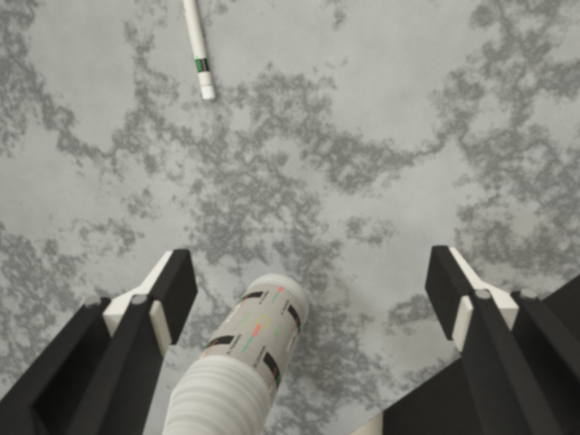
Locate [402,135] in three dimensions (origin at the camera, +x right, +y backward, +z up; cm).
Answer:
(7.2, -22.6, 5.2)

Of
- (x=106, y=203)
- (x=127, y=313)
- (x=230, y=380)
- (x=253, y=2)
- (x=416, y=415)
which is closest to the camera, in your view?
(x=127, y=313)

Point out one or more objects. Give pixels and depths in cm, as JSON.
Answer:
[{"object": "pen", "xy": [198, 49], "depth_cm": 23.7}, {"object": "bottle", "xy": [241, 363], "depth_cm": 19.7}]

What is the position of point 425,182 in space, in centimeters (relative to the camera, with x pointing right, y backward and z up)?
(8.9, -23.2, 2.3)

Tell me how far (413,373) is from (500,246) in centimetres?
12.4

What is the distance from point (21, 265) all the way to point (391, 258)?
13.50 inches

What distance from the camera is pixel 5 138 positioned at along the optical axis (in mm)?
313

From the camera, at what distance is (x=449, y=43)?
0.665 ft

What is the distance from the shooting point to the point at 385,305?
0.269 meters

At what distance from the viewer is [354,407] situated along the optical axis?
1.015 ft

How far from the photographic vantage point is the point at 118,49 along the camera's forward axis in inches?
10.25

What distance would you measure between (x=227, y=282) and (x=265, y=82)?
0.159 metres

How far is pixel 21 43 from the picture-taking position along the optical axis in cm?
28.0

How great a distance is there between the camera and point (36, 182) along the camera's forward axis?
1.051 ft

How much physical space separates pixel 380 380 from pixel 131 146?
271 millimetres

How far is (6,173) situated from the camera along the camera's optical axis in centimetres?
32.6

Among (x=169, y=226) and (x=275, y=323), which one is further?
(x=169, y=226)

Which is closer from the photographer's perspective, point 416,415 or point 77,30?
point 77,30
